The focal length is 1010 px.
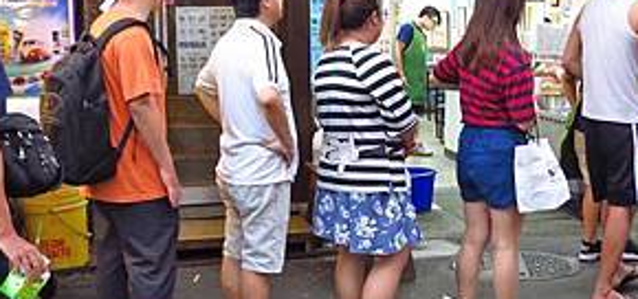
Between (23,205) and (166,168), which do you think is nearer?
(166,168)

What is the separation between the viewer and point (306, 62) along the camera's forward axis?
6969 millimetres

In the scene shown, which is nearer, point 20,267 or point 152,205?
point 20,267

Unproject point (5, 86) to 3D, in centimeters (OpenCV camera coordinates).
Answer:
(-98, -20, 328)

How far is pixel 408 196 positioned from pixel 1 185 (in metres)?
2.02

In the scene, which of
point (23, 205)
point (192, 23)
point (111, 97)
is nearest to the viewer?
point (111, 97)

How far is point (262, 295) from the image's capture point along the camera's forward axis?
469 cm

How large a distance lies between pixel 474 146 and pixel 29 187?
2128 millimetres

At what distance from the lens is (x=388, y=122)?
14.7 feet

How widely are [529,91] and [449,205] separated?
4.06 meters

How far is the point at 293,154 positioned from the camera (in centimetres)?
464

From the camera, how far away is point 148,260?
172 inches

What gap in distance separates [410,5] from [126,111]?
12.6 m

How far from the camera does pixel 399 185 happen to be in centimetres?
460

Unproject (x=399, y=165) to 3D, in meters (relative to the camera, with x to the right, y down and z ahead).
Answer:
(0.37, 0.08, 4.58)

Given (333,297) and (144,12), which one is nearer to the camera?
(144,12)

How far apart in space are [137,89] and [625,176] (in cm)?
262

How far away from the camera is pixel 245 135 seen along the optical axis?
4.51 metres

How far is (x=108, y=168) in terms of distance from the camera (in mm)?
4257

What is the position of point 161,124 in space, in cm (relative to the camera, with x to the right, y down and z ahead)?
(-65, -11, 426)

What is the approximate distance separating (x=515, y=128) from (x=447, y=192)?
4619mm

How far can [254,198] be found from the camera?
4566 mm

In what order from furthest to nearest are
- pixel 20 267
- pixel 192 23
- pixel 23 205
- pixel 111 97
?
pixel 192 23, pixel 23 205, pixel 111 97, pixel 20 267
